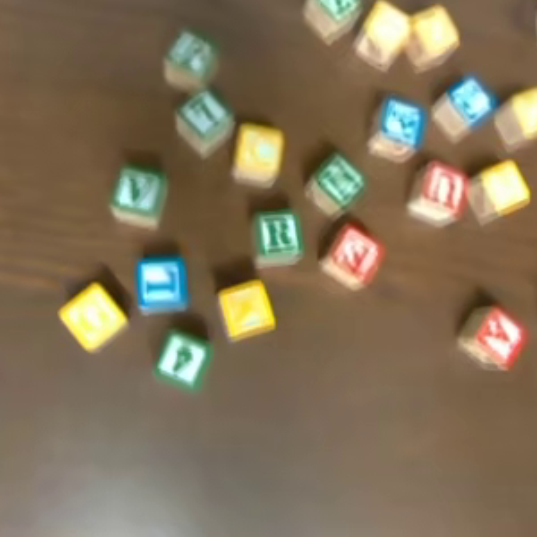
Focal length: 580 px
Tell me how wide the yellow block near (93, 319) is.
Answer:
approximately 3.2 centimetres
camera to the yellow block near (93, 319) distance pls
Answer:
approximately 36.0 centimetres
